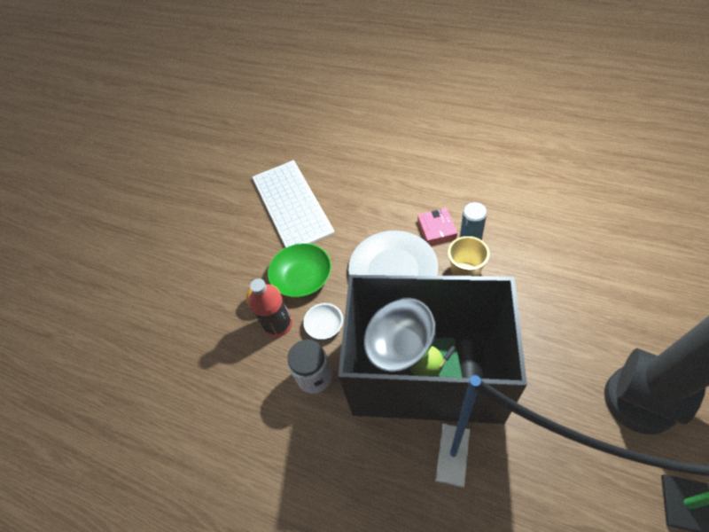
What distance separates the bowl at <323, 321> from the camera? Report lengths in inches. No need to be exact. Reply in plain English. Answer: Roughly 43 inches from the viewpoint.
Would you say pixel <467, 226> sits under 23 inches away from the camera? Answer: nope
From where the camera sits, does the jar at <309, 366> lie nearer than pixel <225, 298>? Answer: yep
How far from the camera would you say the bottle at <269, 309> is? Report lengths in inches. No need to be exact. Reply in plain English. Answer: I'd estimate 38 inches.
Less than 110 inches between the lens and pixel <611, 187>? Answer: yep
Depth-wise, which is further back, pixel <440, 345> or the box at <437, 227>? Reply in plain English. Answer: I think the box at <437, 227>.
Checking: how far is pixel <321, 277> from my camera right now? Report lengths in inches. No need to be exact. Reply in plain English. Answer: Depth: 45 inches.
